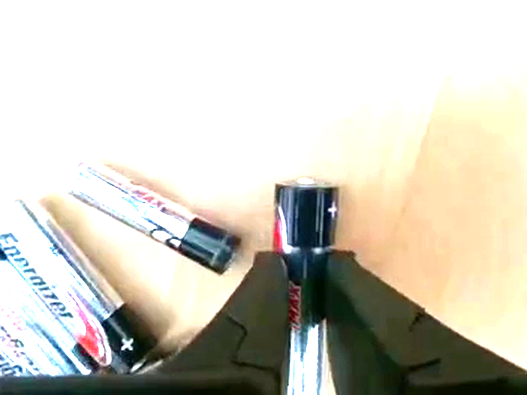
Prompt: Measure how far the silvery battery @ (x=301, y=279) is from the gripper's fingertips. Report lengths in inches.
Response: 0.5

